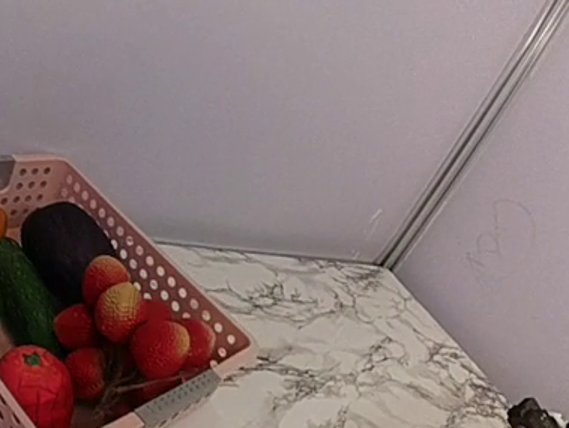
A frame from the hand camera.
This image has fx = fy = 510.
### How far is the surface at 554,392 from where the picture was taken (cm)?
70.4 cm

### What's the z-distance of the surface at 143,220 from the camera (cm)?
60.7 cm

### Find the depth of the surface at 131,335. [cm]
31.3 cm

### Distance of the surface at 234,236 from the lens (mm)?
712 mm

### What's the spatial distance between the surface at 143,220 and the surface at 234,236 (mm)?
150 mm

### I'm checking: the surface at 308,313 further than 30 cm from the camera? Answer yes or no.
yes

